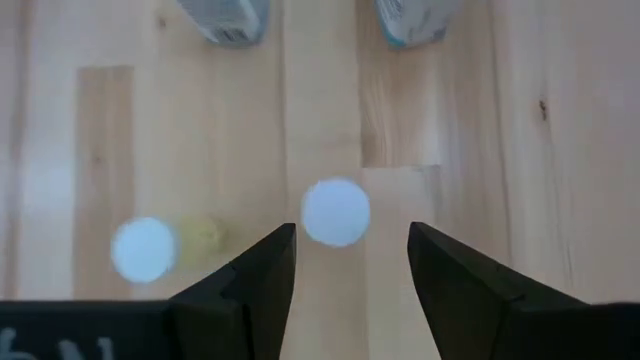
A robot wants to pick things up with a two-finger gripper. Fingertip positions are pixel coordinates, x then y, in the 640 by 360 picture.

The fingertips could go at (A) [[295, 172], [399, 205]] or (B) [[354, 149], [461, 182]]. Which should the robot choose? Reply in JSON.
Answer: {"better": "A", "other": "slips"}

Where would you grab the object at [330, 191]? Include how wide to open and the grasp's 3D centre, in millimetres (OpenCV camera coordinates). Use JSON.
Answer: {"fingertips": [[325, 163], [353, 261]], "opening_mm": 47, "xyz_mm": [7, 13, 152]}

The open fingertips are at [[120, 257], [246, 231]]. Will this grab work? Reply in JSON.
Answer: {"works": true}

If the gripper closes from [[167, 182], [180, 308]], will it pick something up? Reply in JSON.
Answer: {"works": true}

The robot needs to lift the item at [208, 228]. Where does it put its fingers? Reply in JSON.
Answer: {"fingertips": [[174, 195], [190, 292]]}

